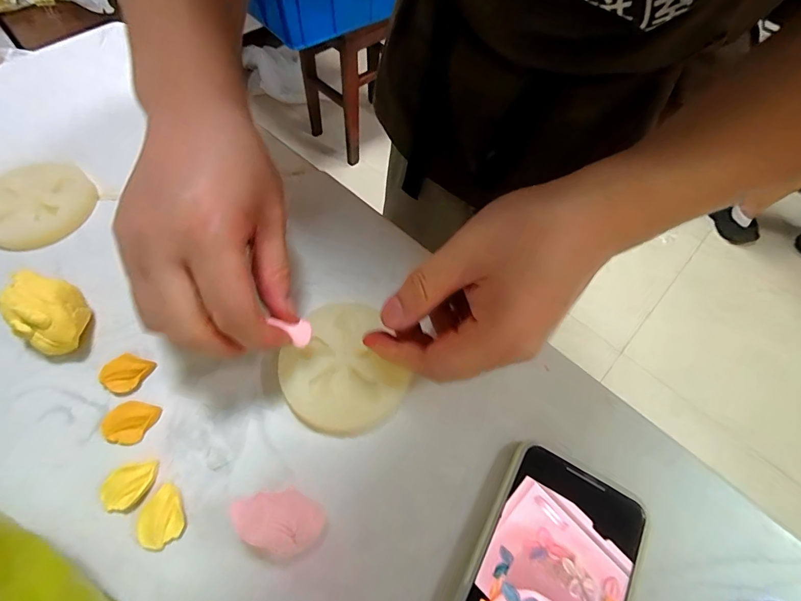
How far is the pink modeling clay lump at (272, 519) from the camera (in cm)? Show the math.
Edges: (231, 520), (326, 520)
True size ≈ 5.0 cm
Size in the image = 326 - 231 = 95 px
Focal length ≈ 410 px
Depth = focal length · true size / size in the image = 410 · 5.0 / 95 = 21.6 cm
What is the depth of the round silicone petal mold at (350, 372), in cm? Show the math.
Edges: (277, 374), (412, 374)
True size ≈ 8.7 cm
Size in the image = 412 - 277 = 135 px
Depth = focal length · true size / size in the image = 410 · 8.7 / 135 = 26.4 cm
